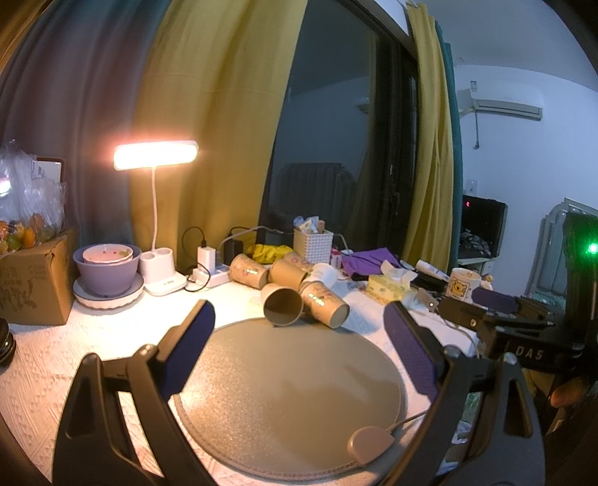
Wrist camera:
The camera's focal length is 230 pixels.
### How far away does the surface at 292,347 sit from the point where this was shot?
~326 millimetres.

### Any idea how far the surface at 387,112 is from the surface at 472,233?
~1239 millimetres.

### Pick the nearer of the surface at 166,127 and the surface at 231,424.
The surface at 231,424.

